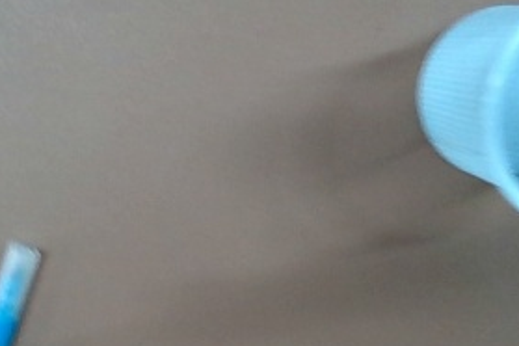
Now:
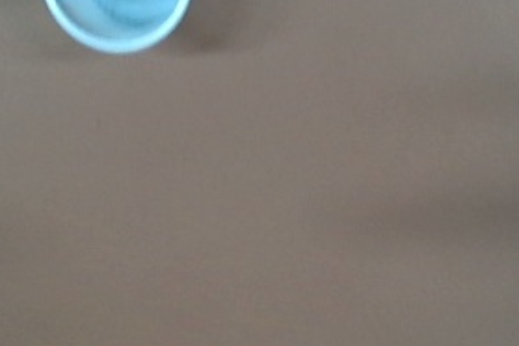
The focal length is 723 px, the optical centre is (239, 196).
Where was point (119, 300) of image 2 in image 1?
out of view
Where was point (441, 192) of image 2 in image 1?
out of view
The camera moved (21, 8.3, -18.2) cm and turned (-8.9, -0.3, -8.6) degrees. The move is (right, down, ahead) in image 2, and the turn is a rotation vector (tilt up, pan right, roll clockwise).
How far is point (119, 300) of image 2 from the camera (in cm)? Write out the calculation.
Same point in image 1: out of view, so can't triangulate
Depth: about 60.4 cm
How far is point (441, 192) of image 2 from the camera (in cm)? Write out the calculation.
Same point in image 1: out of view, so can't triangulate
Depth: about 56.3 cm
